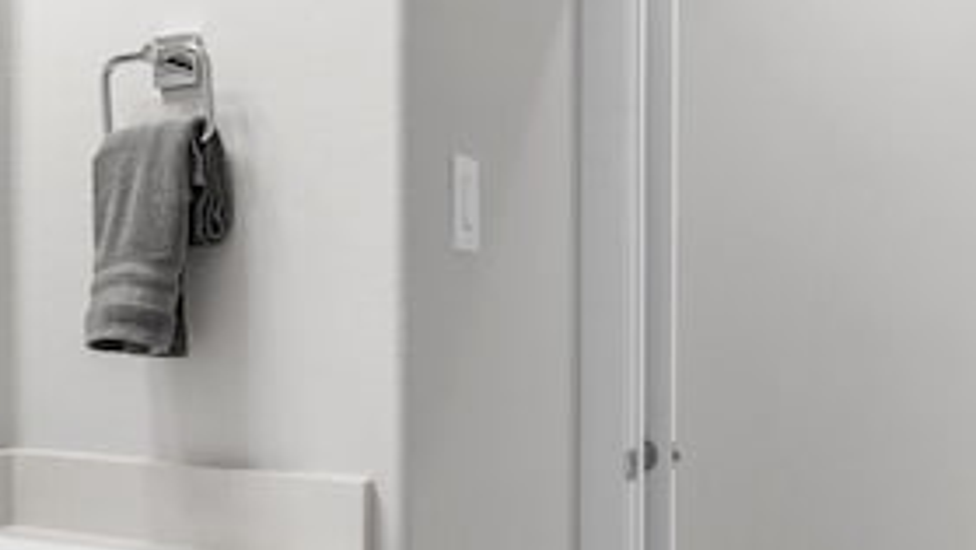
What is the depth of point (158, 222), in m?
1.254
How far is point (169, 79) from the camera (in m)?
1.333
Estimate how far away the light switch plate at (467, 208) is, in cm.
137.8
